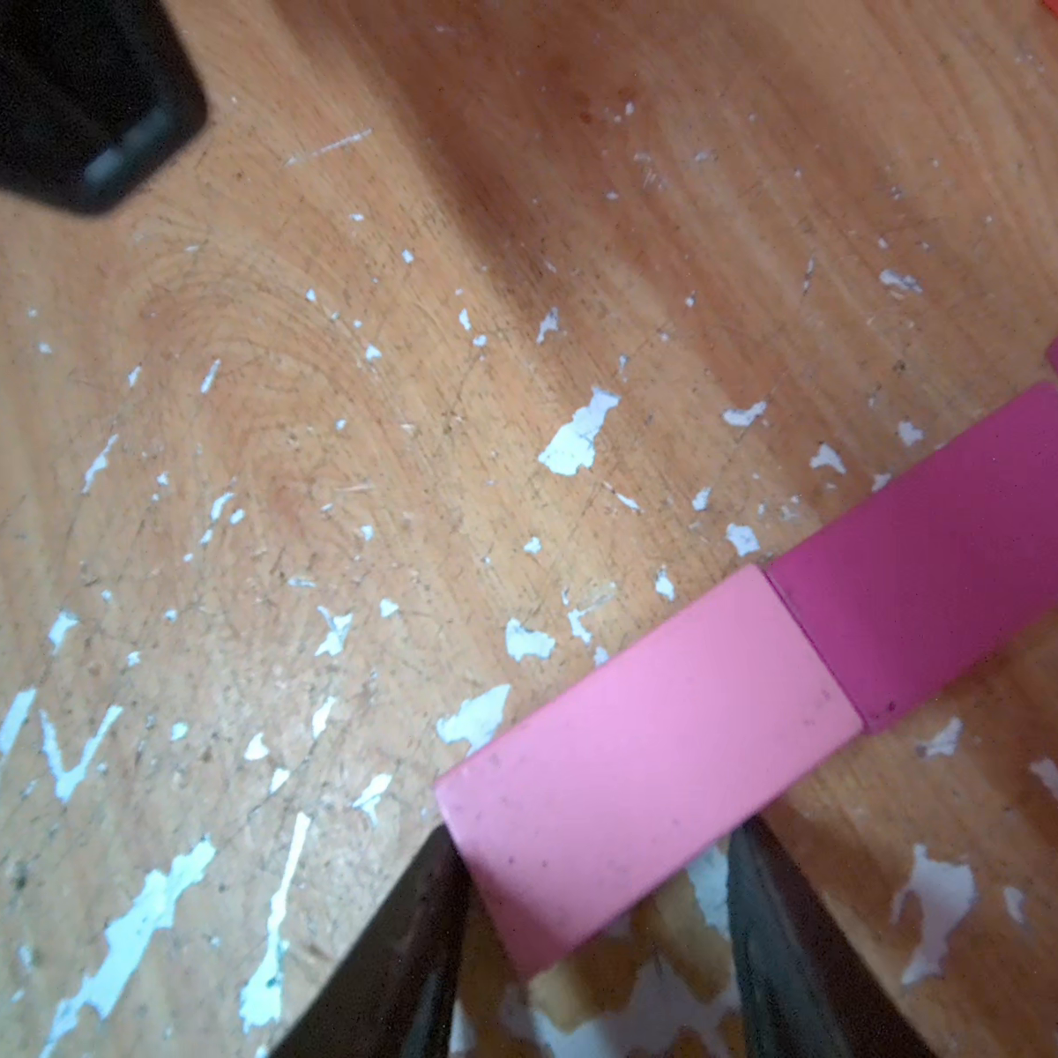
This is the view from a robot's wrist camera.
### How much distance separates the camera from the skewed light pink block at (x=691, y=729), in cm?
It's 9.1 centimeters away.

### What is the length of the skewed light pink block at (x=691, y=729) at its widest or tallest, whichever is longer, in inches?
Approximately 2.4 inches.

